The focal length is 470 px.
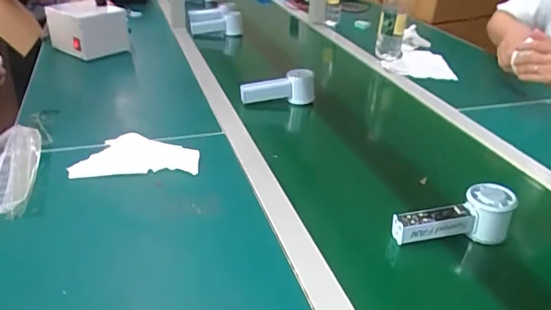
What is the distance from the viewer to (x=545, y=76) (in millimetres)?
963

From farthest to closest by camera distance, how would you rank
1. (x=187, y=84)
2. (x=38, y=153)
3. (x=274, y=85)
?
1. (x=187, y=84)
2. (x=274, y=85)
3. (x=38, y=153)

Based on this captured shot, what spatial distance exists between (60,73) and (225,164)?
0.696 metres

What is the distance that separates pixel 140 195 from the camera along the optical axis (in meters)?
0.660

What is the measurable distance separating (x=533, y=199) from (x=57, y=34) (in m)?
1.183

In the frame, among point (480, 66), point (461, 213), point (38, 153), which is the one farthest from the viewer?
point (480, 66)

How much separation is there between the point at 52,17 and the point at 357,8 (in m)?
0.950

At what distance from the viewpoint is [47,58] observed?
117.8 centimetres

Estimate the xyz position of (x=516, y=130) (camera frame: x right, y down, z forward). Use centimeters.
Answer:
(49.4, -5.0, 98.4)

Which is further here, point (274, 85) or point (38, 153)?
point (274, 85)

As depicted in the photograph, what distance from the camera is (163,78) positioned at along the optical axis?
1127 millimetres

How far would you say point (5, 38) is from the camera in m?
1.144

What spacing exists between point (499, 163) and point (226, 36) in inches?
31.74

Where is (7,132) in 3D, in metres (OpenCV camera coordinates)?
(-0.444, -0.038, 0.771)

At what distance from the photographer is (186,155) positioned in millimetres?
758

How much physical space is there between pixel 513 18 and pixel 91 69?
3.525 ft

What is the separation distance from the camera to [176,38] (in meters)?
1.279

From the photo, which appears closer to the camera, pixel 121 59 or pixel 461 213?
pixel 461 213

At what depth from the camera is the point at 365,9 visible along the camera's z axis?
1.577 meters

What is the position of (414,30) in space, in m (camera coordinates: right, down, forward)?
(0.391, -0.350, 1.350)

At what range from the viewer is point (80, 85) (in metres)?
1.158

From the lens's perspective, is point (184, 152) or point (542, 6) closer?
point (184, 152)
